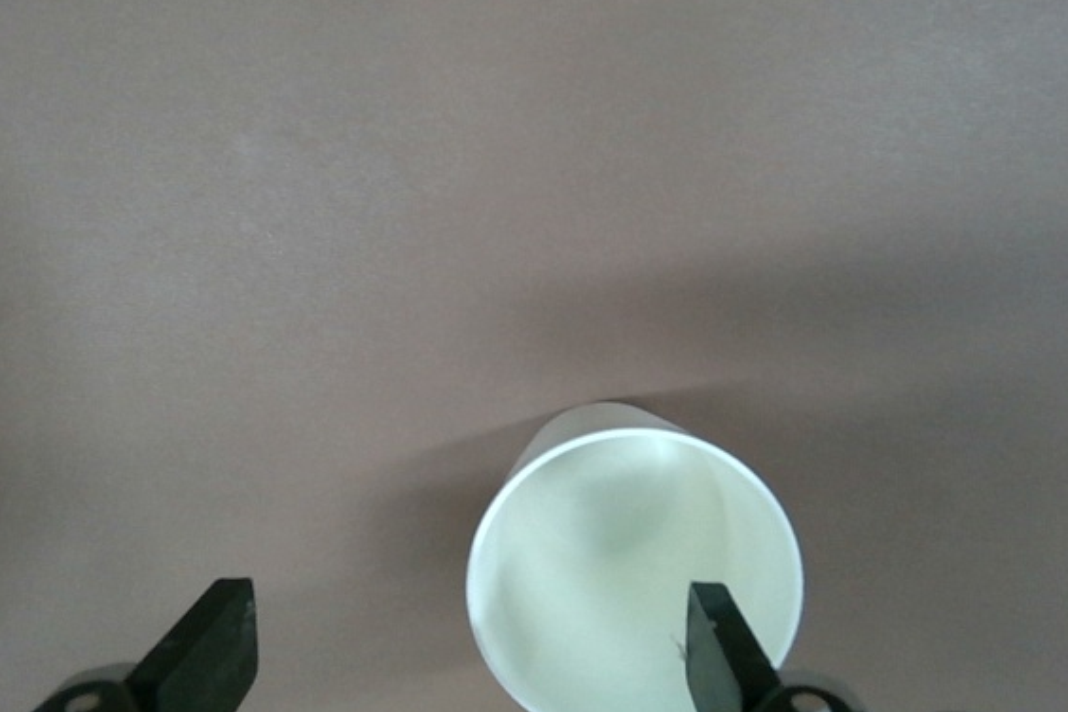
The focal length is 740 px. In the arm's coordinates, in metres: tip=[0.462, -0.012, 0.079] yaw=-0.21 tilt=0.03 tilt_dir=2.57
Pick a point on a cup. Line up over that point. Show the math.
Cup: pixel (618, 508)
Spot straight below the gripper: (474, 606)
Gap right in the image ≈ 0.042 m
Gap up in the image ≈ 0.000 m
Image right, in the arm's axes = (cos(yaw), sin(yaw)) = (cos(-0.21), sin(-0.21)) = (0.978, -0.208)
Image up, in the arm's axes = (-sin(yaw), cos(yaw)) = (0.208, 0.978)
Move = gap right · image right + gap up · image up = 0.042 · (0.978, -0.208) + 0.000 · (0.208, 0.978) = (0.041, -0.009) m
New position = tip + move = (0.462, -0.012) + (0.041, -0.009) = (0.503, -0.021) m
Distance to move = √(0.041² + (-0.009)²) = 0.042 m
Lined up before the move (within 0.02 m)? 0.042 ≥ 0.02, so no
